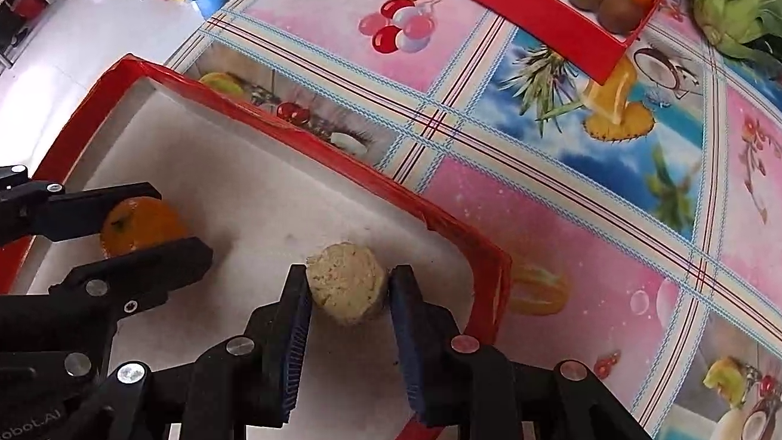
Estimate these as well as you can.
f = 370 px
Prompt: State which way the orange at x=139, y=222 must move sideways for it to be horizontally centred in the photo.
Response: Right

Prompt: To place the beige chunk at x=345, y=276 at the orange at x=139, y=222, which direction across the image would it travel, left or right?
Response: Left

Prompt: Is the gripper opening of 0.04 meters wide enough to fit around the beige chunk? Answer yes or no.
Response: Yes

